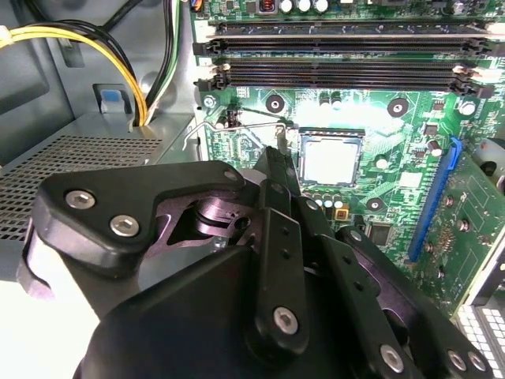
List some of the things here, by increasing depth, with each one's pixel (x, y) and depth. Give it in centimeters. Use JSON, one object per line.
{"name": "yellow cable", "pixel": [20, 34], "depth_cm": 13.2}
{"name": "black cable", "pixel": [89, 30], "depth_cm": 14.5}
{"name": "green expansion card", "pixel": [465, 237], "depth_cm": 17.3}
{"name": "black cable", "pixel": [166, 66], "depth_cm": 18.9}
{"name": "green motherboard", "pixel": [367, 130], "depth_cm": 20.1}

